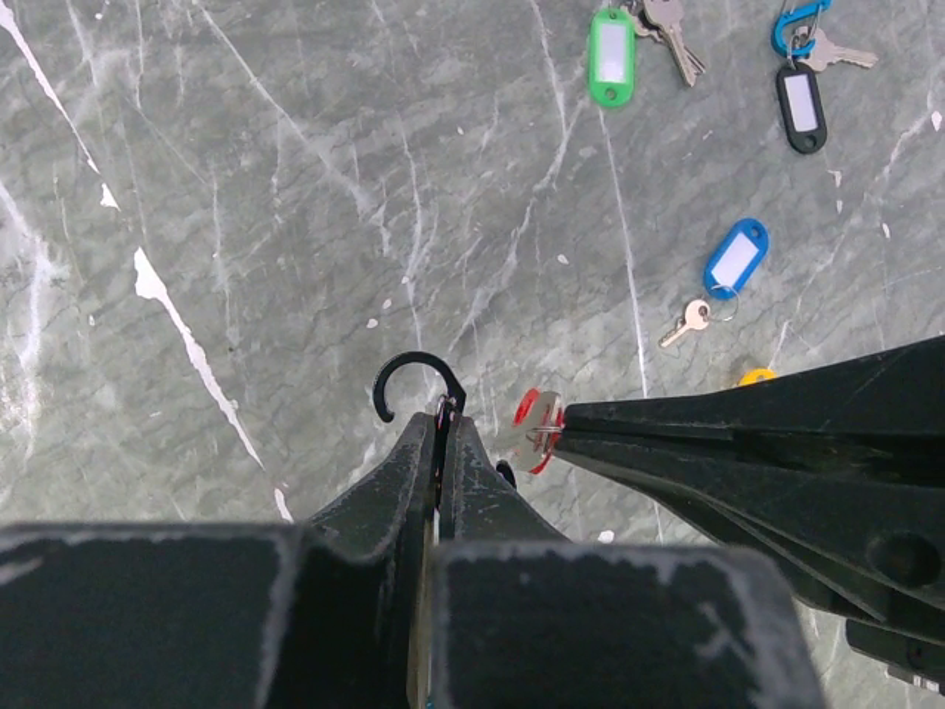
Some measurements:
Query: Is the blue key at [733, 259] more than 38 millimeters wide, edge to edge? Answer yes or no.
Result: no
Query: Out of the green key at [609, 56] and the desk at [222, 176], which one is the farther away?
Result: the green key
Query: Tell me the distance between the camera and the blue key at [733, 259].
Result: 285 millimeters
